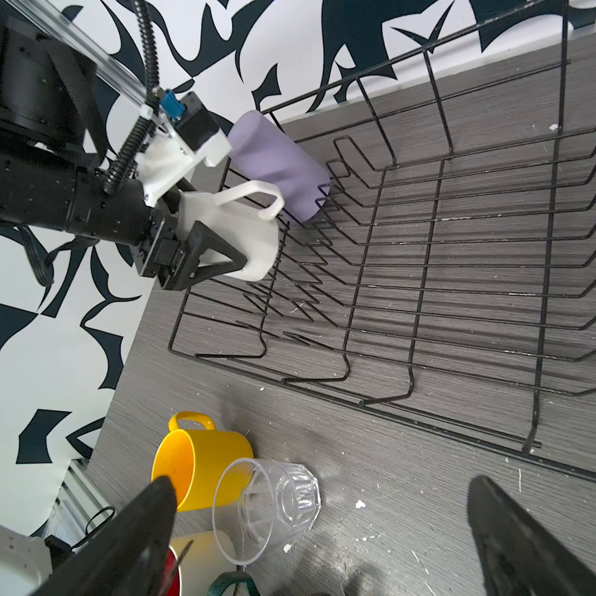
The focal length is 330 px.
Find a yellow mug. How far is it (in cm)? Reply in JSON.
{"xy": [196, 454], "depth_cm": 35.7}
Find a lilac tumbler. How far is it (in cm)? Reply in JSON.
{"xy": [266, 154], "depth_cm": 38.3}
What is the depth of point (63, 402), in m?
0.653
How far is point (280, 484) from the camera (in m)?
0.337
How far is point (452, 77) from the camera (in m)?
0.449
